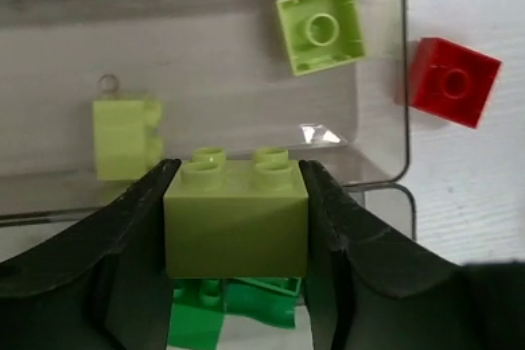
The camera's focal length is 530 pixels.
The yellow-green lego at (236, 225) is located 35 millimetres from the end effector's fingertips.
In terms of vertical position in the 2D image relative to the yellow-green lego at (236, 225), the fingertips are further up.
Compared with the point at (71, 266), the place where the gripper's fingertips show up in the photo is higher.
